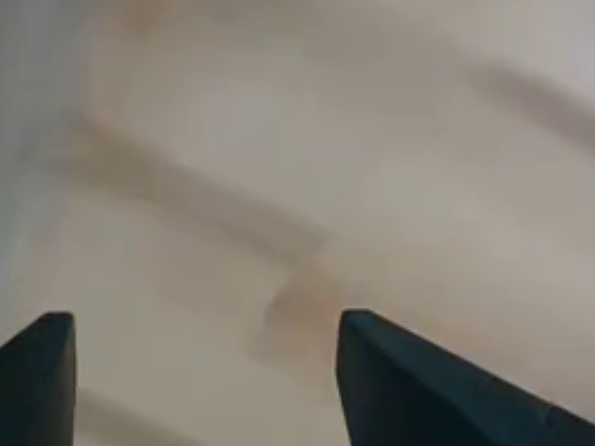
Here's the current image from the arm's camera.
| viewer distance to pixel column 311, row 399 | 11.6 inches |
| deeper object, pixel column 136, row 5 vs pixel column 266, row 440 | pixel column 266, row 440 |
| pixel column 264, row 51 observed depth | 9.9 inches |
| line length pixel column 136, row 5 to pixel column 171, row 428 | 6.3 inches |
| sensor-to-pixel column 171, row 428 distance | 11.8 inches |
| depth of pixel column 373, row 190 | 10.5 inches |
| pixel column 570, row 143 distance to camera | 10.3 inches |
